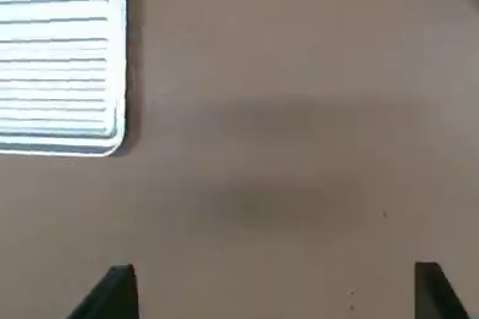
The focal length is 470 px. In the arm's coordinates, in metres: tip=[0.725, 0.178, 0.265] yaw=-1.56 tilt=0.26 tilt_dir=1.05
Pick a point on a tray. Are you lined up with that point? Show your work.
Tray: pixel (20, 34)
Where the gripper would land: (365, 169)
Gap right in the image ≈ -0.350 m
Gap up in the image ≈ 0.129 m
Image right, in the arm's axes = (cos(yaw), sin(yaw)) = (cos(-1.56), sin(-1.56)) = (0.011, -1.000)
Image up, in the arm's axes = (-sin(yaw), cos(yaw)) = (1.000, 0.011)
Move = gap right × image right + gap up × image up = -0.350 × (0.011, -1.000) + 0.129 × (1.000, 0.011) = (0.125, 0.351) m
Goal = tip + move = (0.725, 0.178) + (0.125, 0.351) = (0.850, 0.529) m
Distance to move = √(0.125² + 0.351²) = 0.373 m
Lined up (within 0.02 m)? 0.373 ≥ 0.02, so no
